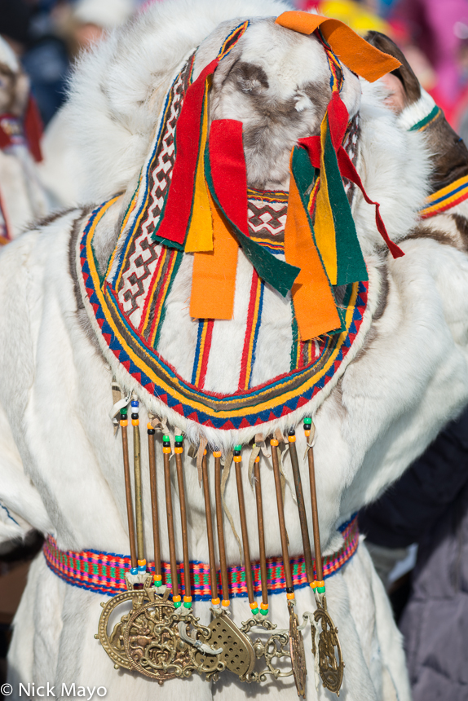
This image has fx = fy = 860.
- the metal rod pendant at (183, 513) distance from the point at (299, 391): 9.1 in.
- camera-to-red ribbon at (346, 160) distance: 47.0 in.
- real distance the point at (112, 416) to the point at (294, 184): 15.7 in.
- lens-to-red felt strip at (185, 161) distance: 47.0 in.
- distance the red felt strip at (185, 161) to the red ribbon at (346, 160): 8.8 in.
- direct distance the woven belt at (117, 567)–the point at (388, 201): 26.2 in.
